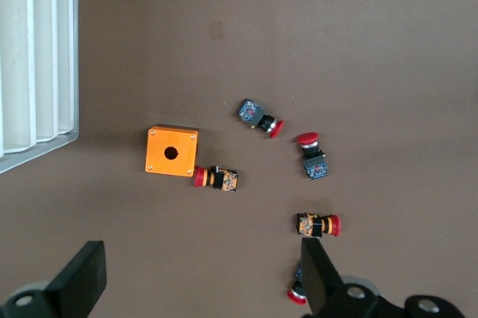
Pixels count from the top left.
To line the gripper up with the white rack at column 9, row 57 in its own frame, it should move 262 mm left and 120 mm up.
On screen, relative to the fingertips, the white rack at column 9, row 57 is higher.
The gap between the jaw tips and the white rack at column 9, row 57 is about 390 mm.
